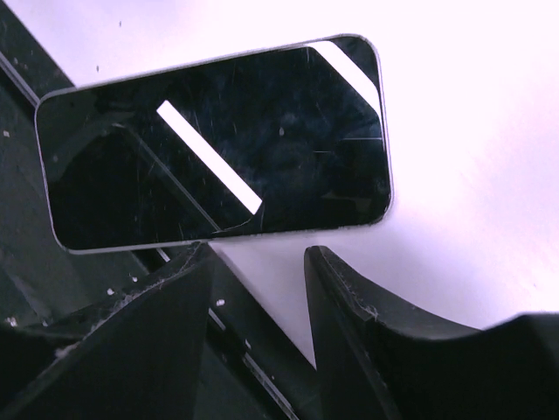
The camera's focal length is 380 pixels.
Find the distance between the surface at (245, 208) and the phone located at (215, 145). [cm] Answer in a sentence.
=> The Euclidean distance from the surface at (245, 208) to the phone located at (215, 145) measures 2.8 cm.
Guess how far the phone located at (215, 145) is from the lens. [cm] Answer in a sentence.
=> In this image, the depth of the phone located at (215, 145) is roughly 15.3 cm.
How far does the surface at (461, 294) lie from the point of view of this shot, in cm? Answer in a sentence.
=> The distance from the camera to the surface at (461, 294) is 14.3 cm.
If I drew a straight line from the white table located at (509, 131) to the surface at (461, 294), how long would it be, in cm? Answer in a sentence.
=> The estimated distance from the surface at (461, 294) to the white table located at (509, 131) is 6.1 cm.
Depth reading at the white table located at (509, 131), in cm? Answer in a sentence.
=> From where the picture was taken, the white table located at (509, 131) is about 13.5 cm away.
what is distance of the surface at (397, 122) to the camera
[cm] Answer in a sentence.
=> The distance between the lens and the surface at (397, 122) is 14.3 cm.
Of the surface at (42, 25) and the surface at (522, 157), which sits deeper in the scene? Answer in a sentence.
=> Between the surface at (42, 25) and the surface at (522, 157), the more distant from the lens is the surface at (42, 25).
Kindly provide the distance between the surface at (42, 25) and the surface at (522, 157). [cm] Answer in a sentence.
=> The distance of the surface at (42, 25) from the surface at (522, 157) is about 21.2 cm.
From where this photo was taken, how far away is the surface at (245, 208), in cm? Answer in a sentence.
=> From the viewpoint of this photo, the surface at (245, 208) is 15.4 cm away.
